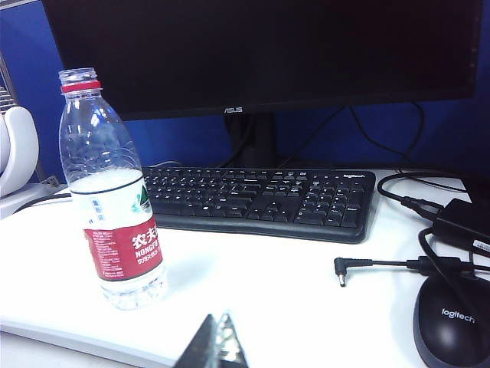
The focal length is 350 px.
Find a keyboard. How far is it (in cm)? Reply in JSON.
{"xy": [317, 205], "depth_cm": 45.0}
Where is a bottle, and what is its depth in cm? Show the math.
Pixel: (101, 165)
Endpoints: (70, 70), (146, 304)
Size in pixels = sqrt((146 - 70)^2 + (304 - 70)^2) = 246 px
Real size ≈ 22.0 cm
Distance from the camera = focal length * real size / size in pixels = 350 * 22.0 / 246 = 31.3 cm
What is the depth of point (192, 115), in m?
0.556
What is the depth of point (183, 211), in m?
0.499
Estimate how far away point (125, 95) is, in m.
0.588
